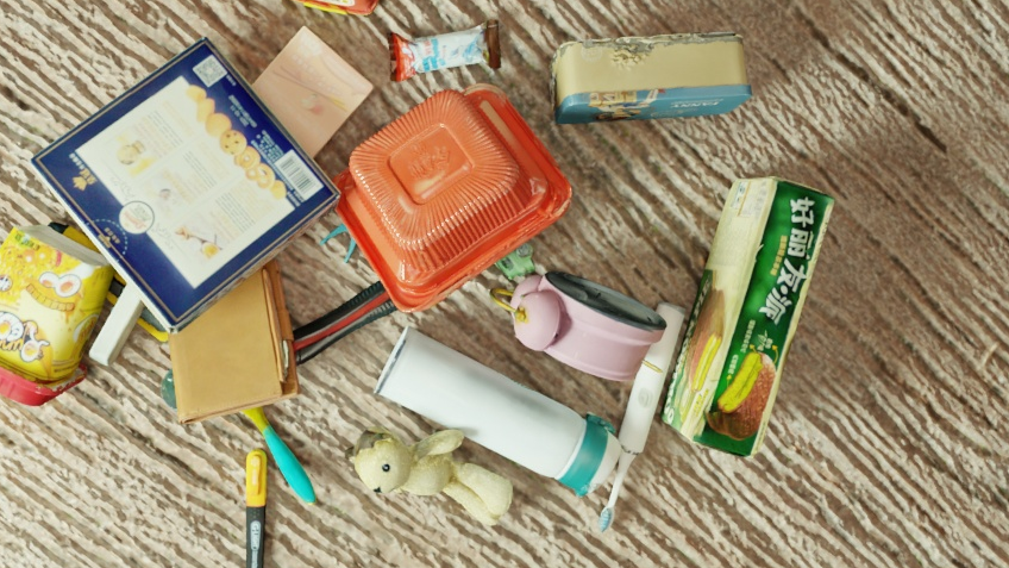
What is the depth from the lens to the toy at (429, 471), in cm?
96.8
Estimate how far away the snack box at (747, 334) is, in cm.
97.7
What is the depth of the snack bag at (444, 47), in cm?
99.4
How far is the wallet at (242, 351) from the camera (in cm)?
95.6
